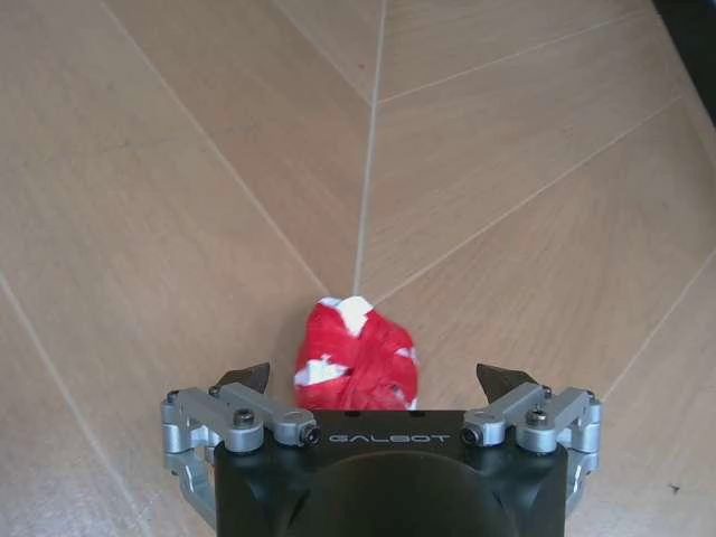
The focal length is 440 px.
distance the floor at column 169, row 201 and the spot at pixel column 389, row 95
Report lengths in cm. around 19.3 cm
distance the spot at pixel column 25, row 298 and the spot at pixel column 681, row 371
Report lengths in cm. around 41.5 cm
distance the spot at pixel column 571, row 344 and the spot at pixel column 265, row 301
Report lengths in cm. around 20.4 cm
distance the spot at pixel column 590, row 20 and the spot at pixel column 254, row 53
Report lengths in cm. around 43.0 cm
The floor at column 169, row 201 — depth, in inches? around 9.9 in
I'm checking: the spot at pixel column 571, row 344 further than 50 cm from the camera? nope
